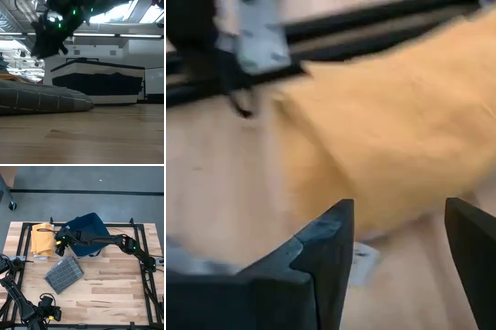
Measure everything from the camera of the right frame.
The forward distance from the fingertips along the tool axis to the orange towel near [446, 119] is 111 mm.
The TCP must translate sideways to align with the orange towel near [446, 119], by 43 mm right.
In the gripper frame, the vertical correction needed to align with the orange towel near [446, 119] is 12 mm up.
